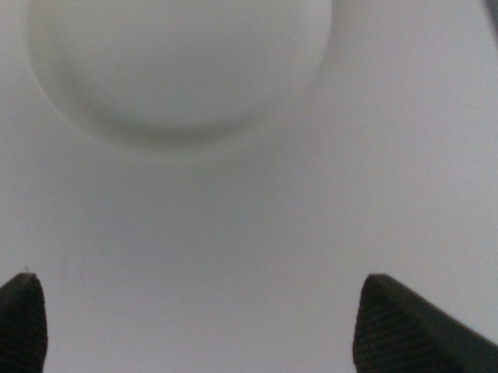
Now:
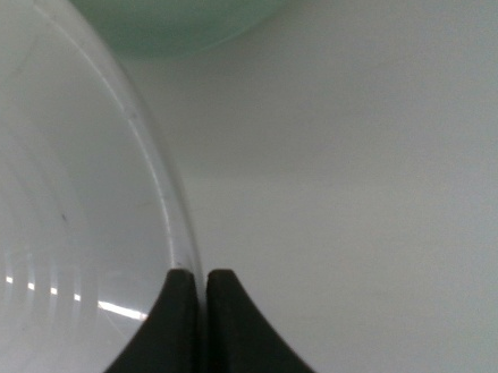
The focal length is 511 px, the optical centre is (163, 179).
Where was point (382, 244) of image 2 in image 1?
[9, 27]
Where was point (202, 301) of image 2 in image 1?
on the gripper
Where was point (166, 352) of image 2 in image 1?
on the gripper
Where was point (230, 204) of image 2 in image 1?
out of view
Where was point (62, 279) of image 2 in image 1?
out of view
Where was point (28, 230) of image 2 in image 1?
out of view
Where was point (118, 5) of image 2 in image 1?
out of view
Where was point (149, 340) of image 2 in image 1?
on the gripper
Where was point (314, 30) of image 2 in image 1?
out of view
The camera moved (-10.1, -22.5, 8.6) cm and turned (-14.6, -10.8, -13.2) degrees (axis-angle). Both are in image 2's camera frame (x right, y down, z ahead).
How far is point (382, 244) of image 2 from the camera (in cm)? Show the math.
Match in image 1: (9, 27)
Lens distortion: small
Without the rotation = (9, 27) rotated by (14.6, 10.8, 13.2) degrees = (154, -145)
Shift in y = -145 - 244 = -389 px
Pixels from centre = -145 - 179 = -324 px
Depth = (focal length * move down - pixels from centre * move ahead) / shift = (511 * (-22.5) - (-324) * 8.6) / (-389) = (-11497.5 - (-2786.4)) / (-389) = -8711.1 / (-389) = 22.4 cm
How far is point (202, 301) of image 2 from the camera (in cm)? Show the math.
Match in image 1: it moves with the camera, so can't triangulate
Depth ≈ 11.4 cm
